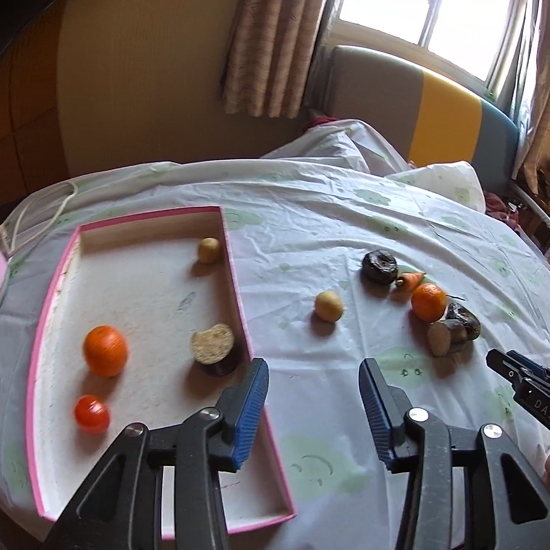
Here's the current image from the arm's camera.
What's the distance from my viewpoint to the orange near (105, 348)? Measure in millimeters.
138
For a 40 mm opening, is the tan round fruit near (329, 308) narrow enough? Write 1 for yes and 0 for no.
1
